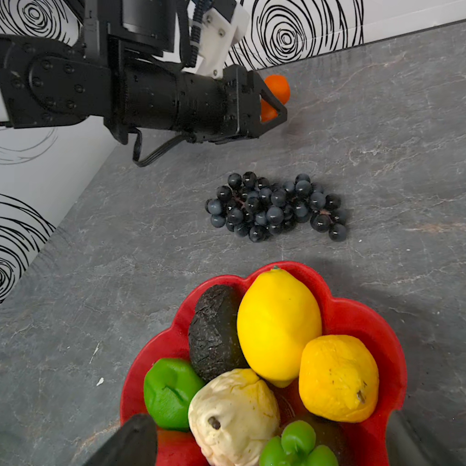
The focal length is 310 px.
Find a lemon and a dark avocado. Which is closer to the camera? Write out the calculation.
Lemon: at (277, 316), depth ≈ 23.2 cm
Dark avocado: at (216, 352), depth ≈ 25.8 cm
Depths: 23.2 < 25.8
Closer to the camera: lemon
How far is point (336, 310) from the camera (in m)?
0.246
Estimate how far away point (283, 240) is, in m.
0.365
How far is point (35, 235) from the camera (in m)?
0.670
